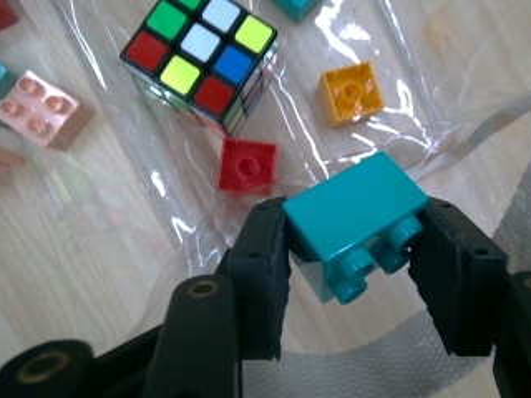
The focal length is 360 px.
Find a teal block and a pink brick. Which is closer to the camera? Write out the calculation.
Teal block: at (352, 216), depth ≈ 7.7 cm
Pink brick: at (37, 110), depth ≈ 19.6 cm
Comparison: 7.7 < 19.6
Closer: teal block
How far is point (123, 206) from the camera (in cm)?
22.1
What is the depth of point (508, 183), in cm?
26.7
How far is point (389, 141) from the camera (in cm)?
25.0
